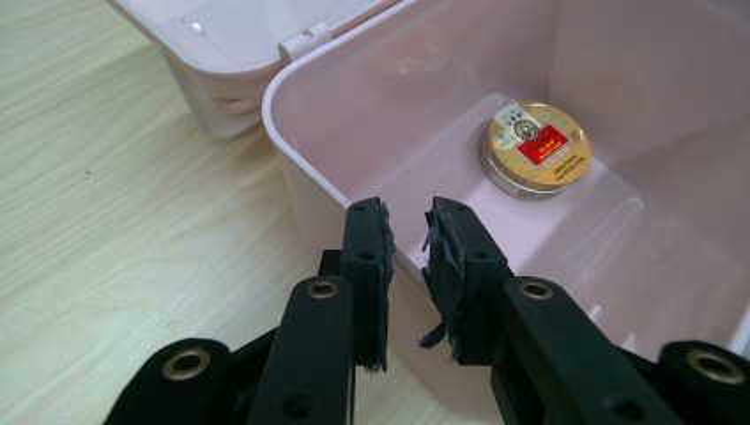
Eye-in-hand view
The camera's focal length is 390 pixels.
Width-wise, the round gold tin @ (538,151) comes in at 0.07 m.
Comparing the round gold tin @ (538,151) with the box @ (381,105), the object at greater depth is the round gold tin.
